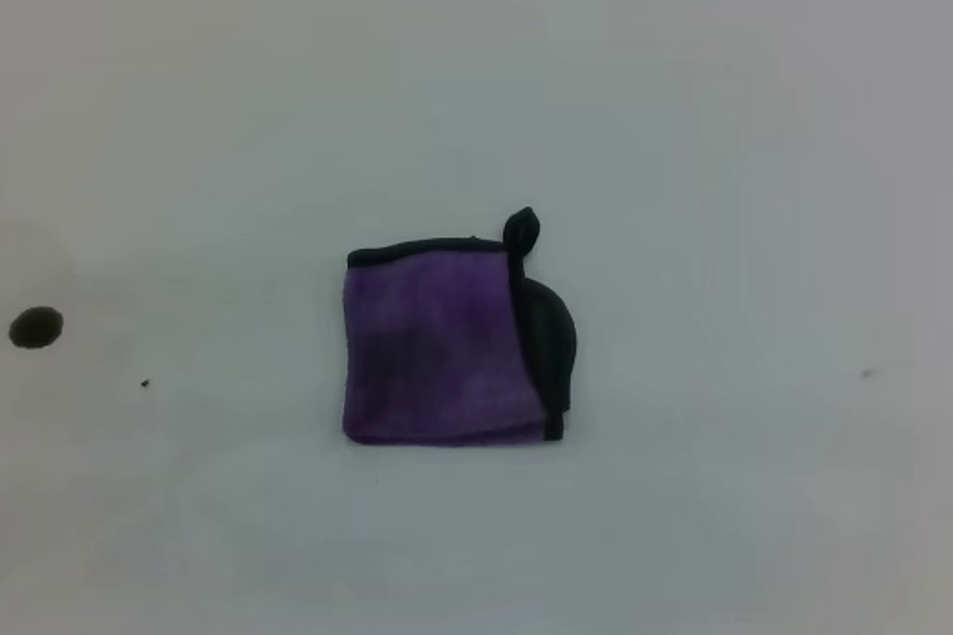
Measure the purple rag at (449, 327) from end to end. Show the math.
Actual size ≈ 12.0 cm
Opposite edges: (346, 327), (573, 327)
Apparent size = 573 − 346 = 227 px
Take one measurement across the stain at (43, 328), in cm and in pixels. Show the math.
Actual size ≈ 2.8 cm
Opposite edges: (10, 328), (61, 328)
Apparent size = 61 − 10 = 51 px
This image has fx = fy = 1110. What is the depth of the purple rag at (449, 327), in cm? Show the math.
Depth = focal length × actual size / apparent size = 1110 × 12.0 / 227 = 58.7 cm
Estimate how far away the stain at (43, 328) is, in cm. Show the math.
Depth = focal length × actual size / apparent size = 1110 × 2.8 / 51 = 60.9 cm
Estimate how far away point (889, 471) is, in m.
0.537
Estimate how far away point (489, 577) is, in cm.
51.6
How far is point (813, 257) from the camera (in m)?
0.610
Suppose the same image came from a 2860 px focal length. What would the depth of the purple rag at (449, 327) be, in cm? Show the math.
Depth = focal length × actual size / apparent size = 2860 × 12.0 / 227 = 151.2 cm
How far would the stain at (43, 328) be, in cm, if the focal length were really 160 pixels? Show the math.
Depth = focal length × actual size / apparent size = 160 × 2.8 / 51 = 8.8 cm
